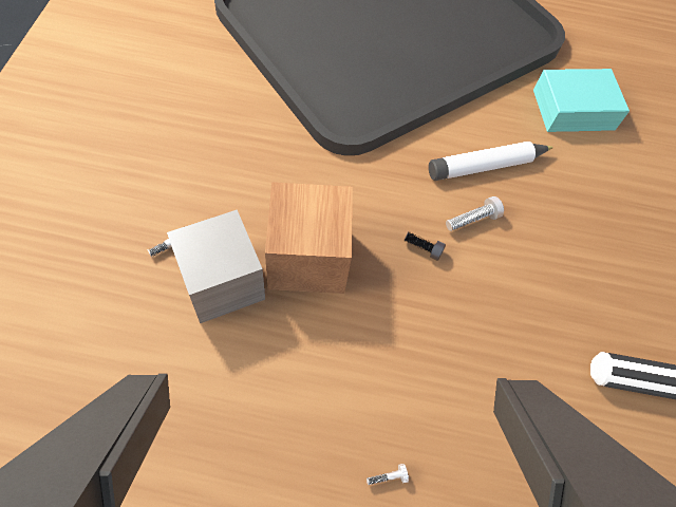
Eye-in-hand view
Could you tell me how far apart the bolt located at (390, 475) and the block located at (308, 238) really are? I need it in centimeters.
13.6
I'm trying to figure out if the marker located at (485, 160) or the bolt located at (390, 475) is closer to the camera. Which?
bolt
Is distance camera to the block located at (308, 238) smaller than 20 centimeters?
No
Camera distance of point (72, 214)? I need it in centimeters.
37.4
